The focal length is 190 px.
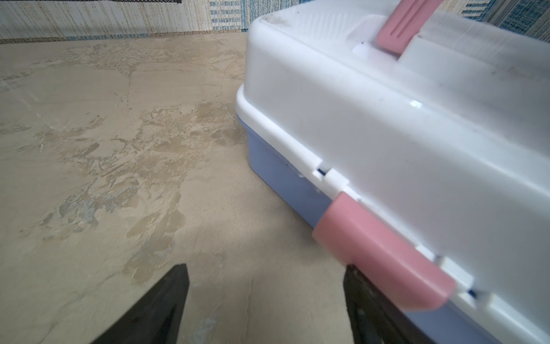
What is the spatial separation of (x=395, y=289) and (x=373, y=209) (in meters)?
0.04

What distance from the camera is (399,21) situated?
0.11 metres

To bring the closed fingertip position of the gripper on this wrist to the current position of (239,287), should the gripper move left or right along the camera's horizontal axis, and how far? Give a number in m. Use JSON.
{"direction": "left", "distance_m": 0.018}

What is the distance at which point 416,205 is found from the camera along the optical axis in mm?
86

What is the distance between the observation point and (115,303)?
0.14 metres

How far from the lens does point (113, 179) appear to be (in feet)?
0.65

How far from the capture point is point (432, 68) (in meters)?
0.11

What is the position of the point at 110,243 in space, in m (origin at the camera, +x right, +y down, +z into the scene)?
(-0.130, 0.061, 0.163)

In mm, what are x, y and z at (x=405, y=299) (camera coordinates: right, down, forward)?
(55, 48, 75)

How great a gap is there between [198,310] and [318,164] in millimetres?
130

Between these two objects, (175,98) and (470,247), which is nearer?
(470,247)

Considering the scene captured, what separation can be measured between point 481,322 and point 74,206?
288 millimetres

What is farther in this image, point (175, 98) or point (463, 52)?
point (175, 98)

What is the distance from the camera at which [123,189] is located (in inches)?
7.54

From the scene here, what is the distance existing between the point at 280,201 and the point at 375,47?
13.6cm

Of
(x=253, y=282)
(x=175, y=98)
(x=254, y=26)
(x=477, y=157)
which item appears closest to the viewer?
(x=477, y=157)

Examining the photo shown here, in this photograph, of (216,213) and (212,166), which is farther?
(212,166)

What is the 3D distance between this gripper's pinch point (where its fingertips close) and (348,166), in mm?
69

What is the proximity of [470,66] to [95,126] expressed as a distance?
344mm

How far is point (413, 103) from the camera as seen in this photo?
0.07m

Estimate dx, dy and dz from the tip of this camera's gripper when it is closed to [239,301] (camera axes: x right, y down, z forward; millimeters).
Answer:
(-18, 43, 49)

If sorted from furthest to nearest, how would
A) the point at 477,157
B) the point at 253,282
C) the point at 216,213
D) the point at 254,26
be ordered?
the point at 216,213
the point at 253,282
the point at 254,26
the point at 477,157

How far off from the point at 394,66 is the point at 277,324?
0.18m

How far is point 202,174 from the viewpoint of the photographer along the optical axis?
205 mm

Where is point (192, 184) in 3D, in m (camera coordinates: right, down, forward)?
(-0.074, 0.018, 0.198)

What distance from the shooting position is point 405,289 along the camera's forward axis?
2.87 inches

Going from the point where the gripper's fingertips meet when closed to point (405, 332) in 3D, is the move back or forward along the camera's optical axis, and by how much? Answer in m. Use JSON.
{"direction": "back", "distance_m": 0.037}
